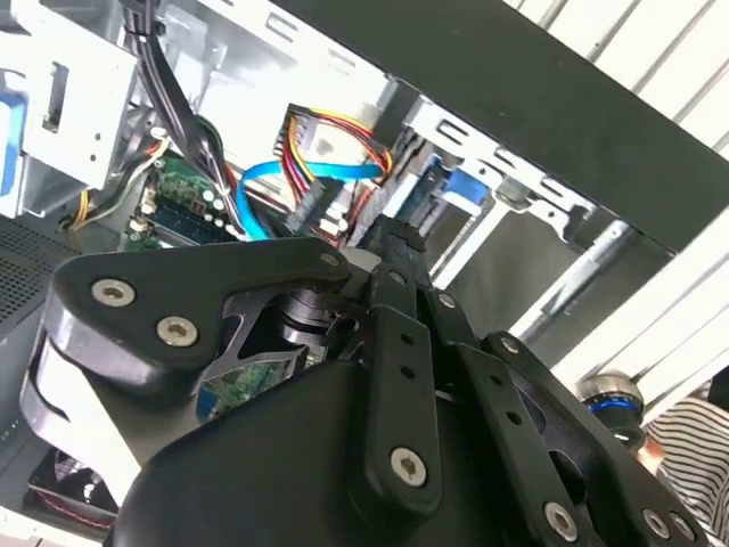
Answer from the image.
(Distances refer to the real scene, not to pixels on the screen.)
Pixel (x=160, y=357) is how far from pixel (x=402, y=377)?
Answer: approx. 4.0 centimetres
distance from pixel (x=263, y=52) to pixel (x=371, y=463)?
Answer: approx. 31.4 centimetres
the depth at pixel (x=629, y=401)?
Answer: approx. 42.4 centimetres
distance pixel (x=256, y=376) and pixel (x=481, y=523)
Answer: approx. 40.7 centimetres
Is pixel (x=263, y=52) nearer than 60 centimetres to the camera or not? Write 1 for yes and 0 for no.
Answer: 1
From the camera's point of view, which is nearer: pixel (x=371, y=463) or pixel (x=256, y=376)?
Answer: pixel (x=371, y=463)
